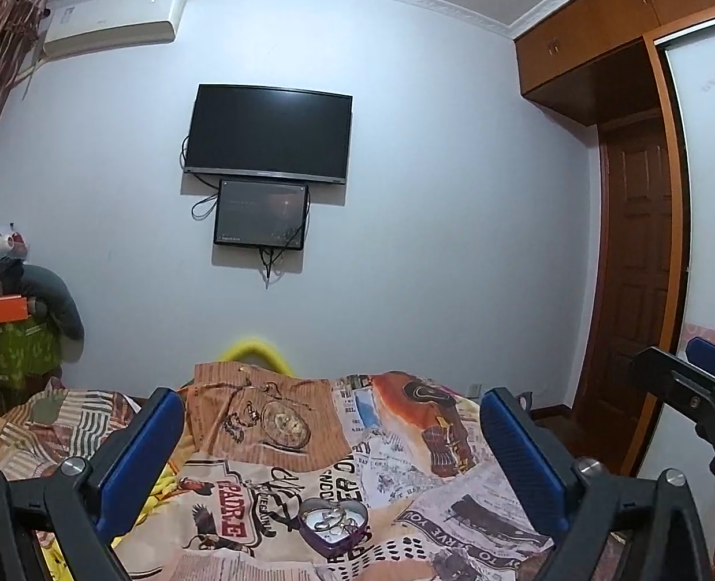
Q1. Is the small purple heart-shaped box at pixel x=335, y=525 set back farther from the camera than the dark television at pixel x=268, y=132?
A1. No.

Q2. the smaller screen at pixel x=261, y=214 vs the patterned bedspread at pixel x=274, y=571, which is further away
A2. smaller screen

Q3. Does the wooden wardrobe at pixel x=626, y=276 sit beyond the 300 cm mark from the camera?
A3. No.

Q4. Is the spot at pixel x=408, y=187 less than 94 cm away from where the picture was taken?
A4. No.

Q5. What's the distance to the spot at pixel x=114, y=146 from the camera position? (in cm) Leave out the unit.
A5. 131.3

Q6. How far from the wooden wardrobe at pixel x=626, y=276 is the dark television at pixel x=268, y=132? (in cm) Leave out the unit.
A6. 212.4

